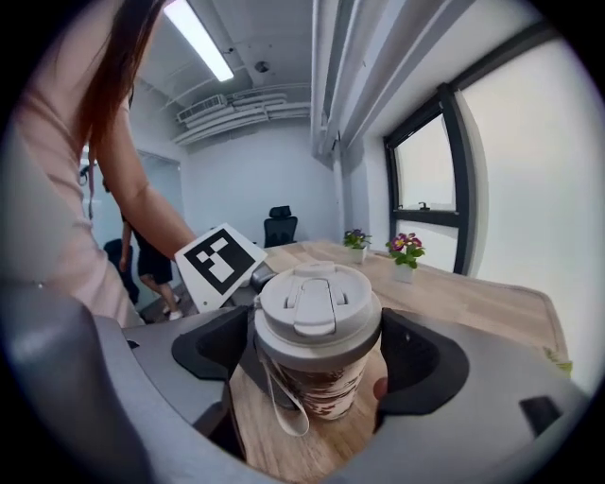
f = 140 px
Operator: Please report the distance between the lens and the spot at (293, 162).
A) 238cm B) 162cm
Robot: A)
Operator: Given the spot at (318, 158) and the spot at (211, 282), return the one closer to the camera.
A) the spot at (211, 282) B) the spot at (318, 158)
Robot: A)
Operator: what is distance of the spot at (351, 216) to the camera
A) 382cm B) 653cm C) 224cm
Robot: C)
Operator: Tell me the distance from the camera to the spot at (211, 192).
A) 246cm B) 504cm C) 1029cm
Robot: A)
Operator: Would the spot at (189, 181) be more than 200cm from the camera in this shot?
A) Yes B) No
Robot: A)
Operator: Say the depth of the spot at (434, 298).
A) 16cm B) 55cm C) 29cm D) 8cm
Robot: C)
